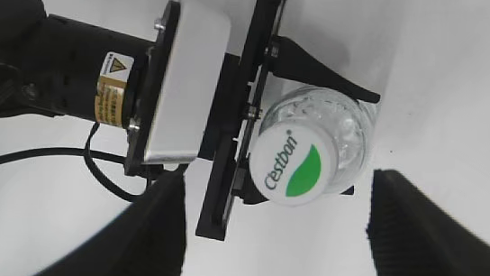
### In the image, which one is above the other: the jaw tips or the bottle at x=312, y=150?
the bottle at x=312, y=150

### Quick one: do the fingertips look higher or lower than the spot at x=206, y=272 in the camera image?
higher

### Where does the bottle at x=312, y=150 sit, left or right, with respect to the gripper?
right

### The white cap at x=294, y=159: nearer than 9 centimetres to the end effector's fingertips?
yes

